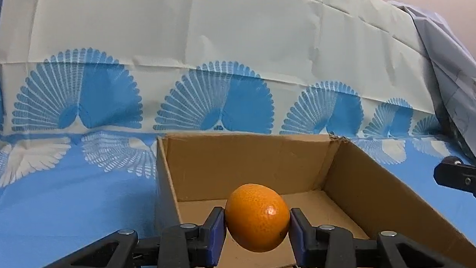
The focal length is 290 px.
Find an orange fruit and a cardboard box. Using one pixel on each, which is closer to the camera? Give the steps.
Orange fruit: at (257, 216), depth ≈ 13.4 cm
Cardboard box: at (323, 175), depth ≈ 46.2 cm
Comparison: 13.4 < 46.2
Closer: orange fruit
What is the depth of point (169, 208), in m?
0.24
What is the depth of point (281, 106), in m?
0.67
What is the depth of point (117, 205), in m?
0.37
